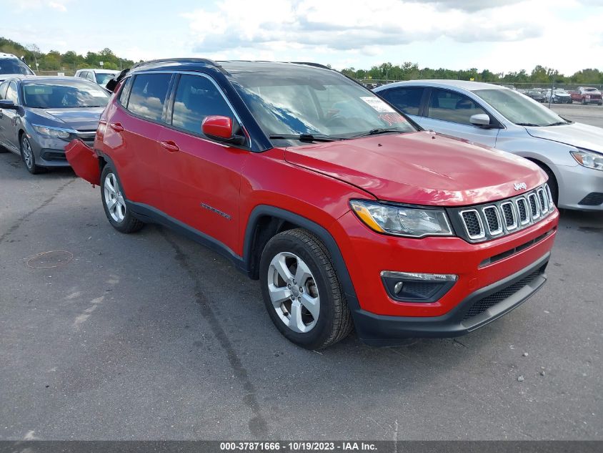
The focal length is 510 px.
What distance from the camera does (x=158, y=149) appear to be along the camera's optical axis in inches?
174

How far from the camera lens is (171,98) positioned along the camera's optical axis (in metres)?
4.47

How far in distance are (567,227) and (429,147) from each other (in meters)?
3.38

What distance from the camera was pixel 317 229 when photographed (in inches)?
117

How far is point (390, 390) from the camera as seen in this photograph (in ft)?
9.75

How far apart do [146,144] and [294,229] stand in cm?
209

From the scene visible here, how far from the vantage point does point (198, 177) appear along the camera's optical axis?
12.9 feet

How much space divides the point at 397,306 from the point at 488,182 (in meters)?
0.93

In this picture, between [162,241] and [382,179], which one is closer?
[382,179]

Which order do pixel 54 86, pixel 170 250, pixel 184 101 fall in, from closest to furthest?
1. pixel 184 101
2. pixel 170 250
3. pixel 54 86

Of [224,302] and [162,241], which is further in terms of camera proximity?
[162,241]

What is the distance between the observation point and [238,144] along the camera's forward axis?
3.59m

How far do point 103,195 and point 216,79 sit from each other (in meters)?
2.55

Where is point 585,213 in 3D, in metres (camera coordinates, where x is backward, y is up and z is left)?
(-6.73, 0.17, -3.78)

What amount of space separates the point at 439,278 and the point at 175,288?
243 centimetres

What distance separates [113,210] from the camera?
224 inches

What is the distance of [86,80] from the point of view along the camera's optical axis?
10167 mm

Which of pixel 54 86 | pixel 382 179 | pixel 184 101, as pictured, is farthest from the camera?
pixel 54 86

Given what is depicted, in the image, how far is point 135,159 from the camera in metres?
4.83

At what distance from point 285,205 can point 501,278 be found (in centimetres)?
136

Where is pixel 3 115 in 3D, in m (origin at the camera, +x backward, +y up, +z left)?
(-9.90, 2.17, 5.84)

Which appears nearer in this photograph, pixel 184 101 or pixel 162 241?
pixel 184 101

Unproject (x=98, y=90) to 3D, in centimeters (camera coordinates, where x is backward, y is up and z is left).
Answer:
(-999, 268, 400)
